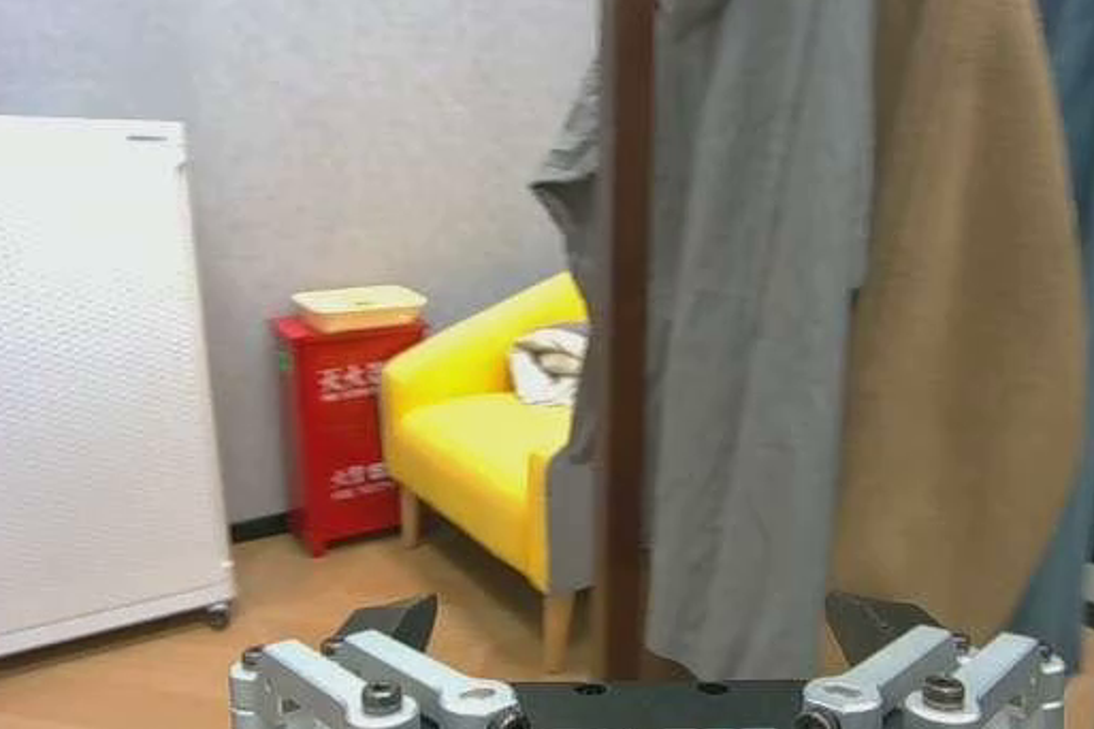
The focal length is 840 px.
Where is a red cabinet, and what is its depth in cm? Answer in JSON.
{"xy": [348, 425], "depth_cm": 213.5}
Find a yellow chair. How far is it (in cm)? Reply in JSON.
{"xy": [476, 440], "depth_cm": 185.9}
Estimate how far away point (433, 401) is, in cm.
211.1
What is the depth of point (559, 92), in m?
2.413
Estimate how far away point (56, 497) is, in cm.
160.3
